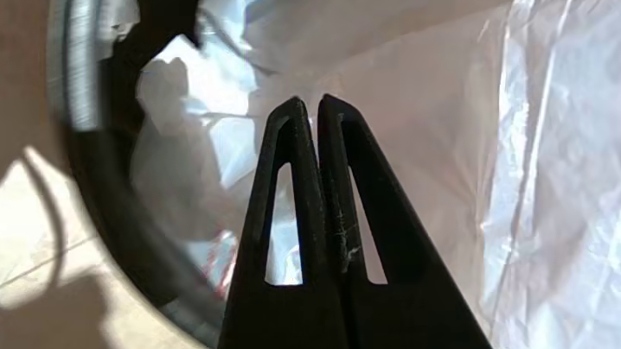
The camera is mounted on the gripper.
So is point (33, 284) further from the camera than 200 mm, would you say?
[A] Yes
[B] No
A
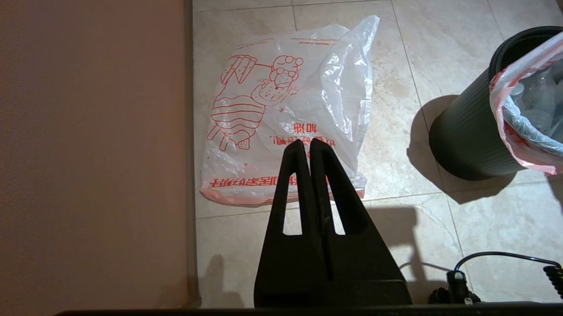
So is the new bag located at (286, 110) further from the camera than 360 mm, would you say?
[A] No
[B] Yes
B
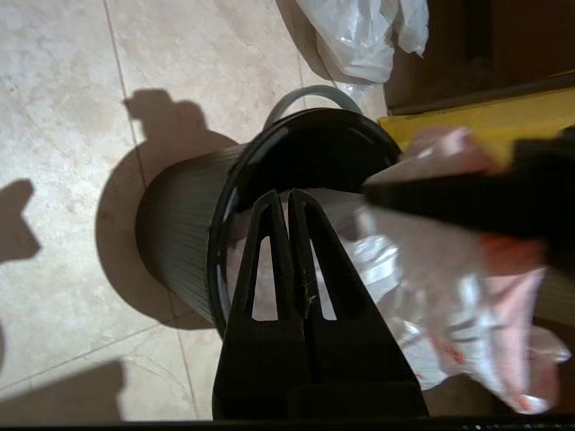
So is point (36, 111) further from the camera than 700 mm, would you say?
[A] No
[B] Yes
A
